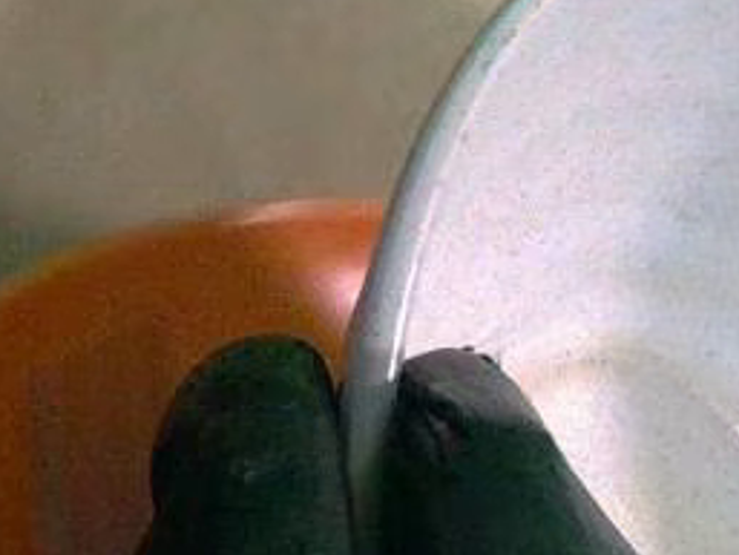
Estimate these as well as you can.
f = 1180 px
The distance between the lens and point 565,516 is 2.8in.
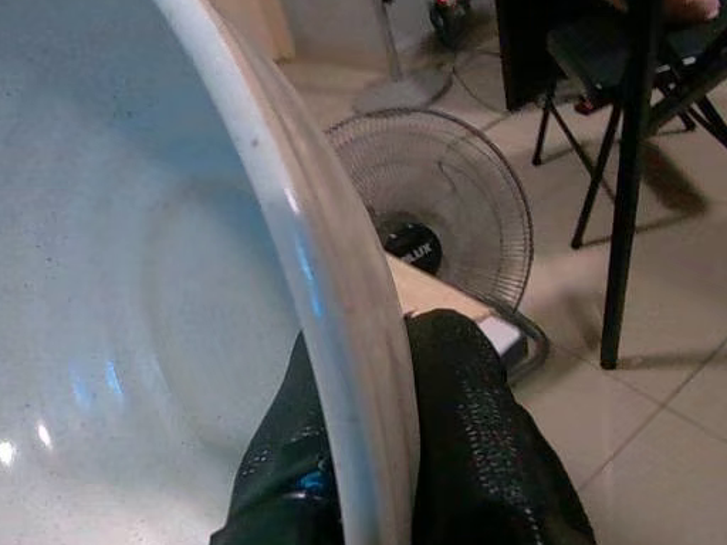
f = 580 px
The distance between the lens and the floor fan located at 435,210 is 33.6in.
